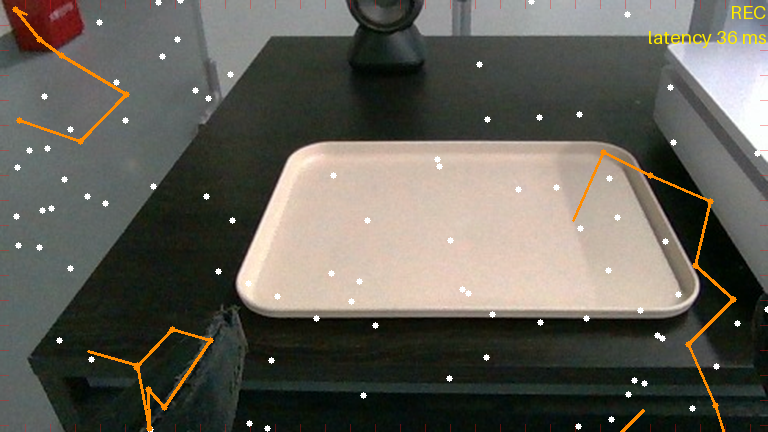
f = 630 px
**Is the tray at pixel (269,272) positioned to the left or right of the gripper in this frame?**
left

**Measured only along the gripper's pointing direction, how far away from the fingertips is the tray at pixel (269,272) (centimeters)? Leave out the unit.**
27.4

